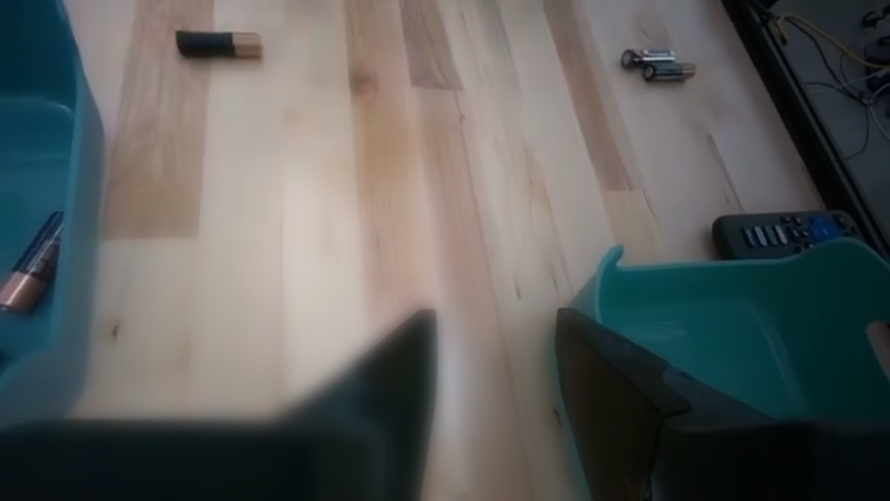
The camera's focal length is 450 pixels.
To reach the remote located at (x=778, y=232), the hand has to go right.
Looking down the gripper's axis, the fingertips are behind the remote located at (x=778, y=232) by 21.9 cm.
